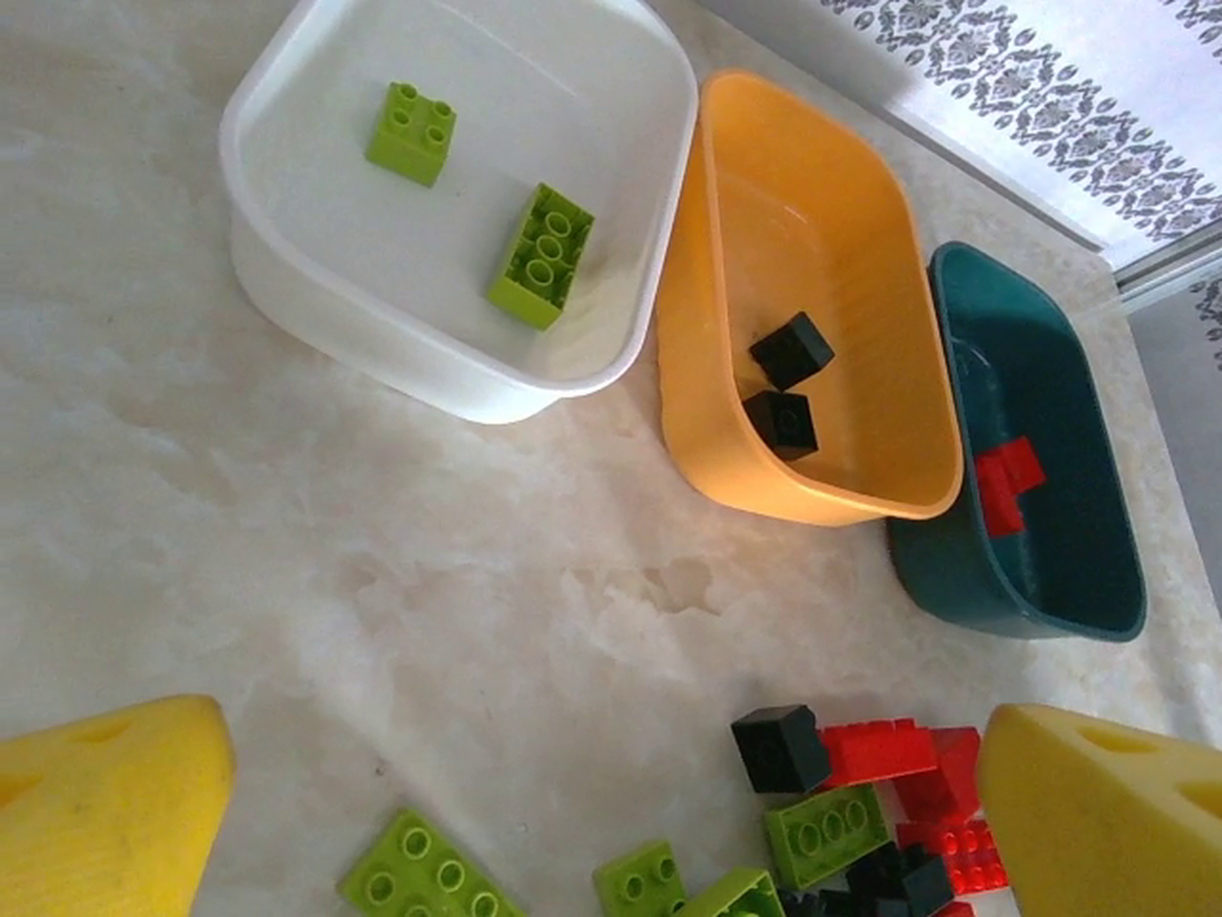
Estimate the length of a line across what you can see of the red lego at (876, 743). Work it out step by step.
Actual size ≈ 2.5 cm
Endpoints: (873, 720), (881, 777)
Apparent size = √((881 − 873)² + (777 − 720)²) = 58 px
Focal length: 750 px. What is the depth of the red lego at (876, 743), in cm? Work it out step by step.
Depth = focal length × actual size / apparent size = 750 × 2.5 / 58 = 32.3 cm
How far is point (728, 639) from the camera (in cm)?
35.5
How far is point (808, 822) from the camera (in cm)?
33.3
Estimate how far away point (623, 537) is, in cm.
34.3
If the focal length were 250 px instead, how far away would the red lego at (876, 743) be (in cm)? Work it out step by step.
Depth = focal length × actual size / apparent size = 250 × 2.5 / 58 = 10.8 cm
